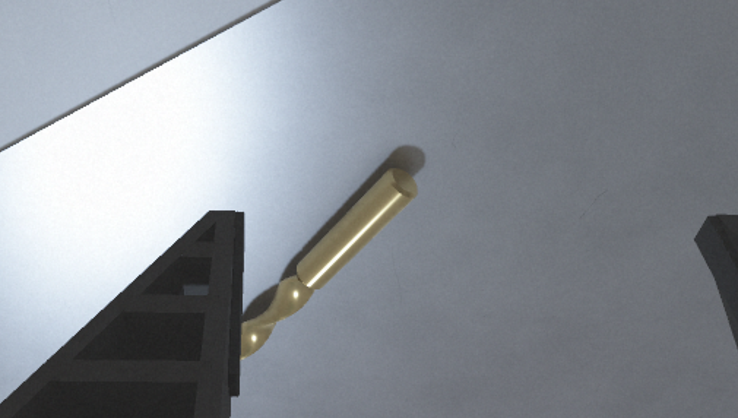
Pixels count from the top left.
Input: Please determine whether the point at (x=396, y=409) is closer to the camera than the point at (x=241, y=3).
A) No B) Yes
Output: A
Input: What is the distance between the point at (x=396, y=409) and the point at (x=338, y=97), measured point to point?
A) 10.4 inches B) 6.9 inches
Output: B
Input: how far apart the point at (x=344, y=41) and the point at (x=596, y=271)
A) 8.9 inches B) 5.4 inches
Output: B
Input: What's farther from the viewpoint: the point at (x=186, y=48) or the point at (x=596, y=271)?
A) the point at (x=596, y=271) B) the point at (x=186, y=48)
Output: A
Input: Compute the depth of the point at (x=338, y=97) in camera coordinates.
A) 17.8 inches B) 8.9 inches C) 35.9 inches D) 72.4 inches
Output: B
Input: Please verify whether the lens is less than 20 inches from the point at (x=344, y=41).
A) Yes B) No
Output: A
